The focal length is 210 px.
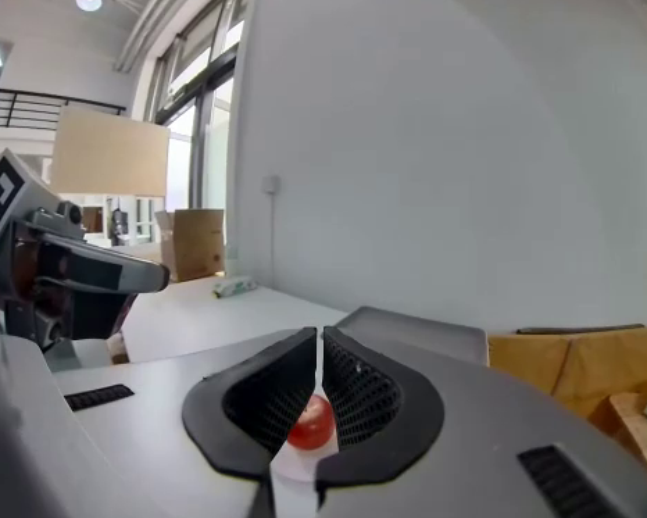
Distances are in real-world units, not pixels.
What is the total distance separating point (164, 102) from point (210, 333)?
386.2cm

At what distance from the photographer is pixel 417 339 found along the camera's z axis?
1.729 feet

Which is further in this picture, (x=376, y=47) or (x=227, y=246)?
(x=227, y=246)

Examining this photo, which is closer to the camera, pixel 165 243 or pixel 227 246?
pixel 227 246

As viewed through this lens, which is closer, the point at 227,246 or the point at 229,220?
the point at 227,246

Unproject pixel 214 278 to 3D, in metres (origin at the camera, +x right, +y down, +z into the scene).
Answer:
(-0.594, 0.118, 1.076)

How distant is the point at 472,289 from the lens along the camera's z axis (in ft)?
2.09

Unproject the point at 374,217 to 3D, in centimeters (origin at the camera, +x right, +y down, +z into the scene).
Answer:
(19.2, -15.4, 76.3)

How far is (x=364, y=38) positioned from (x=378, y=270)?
99.9 cm

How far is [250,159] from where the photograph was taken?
1033 mm

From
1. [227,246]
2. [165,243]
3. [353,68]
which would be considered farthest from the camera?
[165,243]

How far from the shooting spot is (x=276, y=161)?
945mm

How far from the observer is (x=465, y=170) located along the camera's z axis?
0.57 meters

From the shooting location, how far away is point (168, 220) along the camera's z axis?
1009 mm

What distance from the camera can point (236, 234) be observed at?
3.866 feet

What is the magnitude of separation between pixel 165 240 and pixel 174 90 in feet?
8.33

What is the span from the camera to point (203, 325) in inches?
23.43

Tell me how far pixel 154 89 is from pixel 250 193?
14.714 ft

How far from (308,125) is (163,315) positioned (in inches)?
37.94

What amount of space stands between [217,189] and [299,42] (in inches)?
55.42

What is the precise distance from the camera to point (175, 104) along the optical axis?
195.3 cm

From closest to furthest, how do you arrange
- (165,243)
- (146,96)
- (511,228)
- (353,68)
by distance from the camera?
(511,228)
(353,68)
(165,243)
(146,96)

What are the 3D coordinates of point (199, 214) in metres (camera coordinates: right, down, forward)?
(-0.753, -0.252, 1.130)
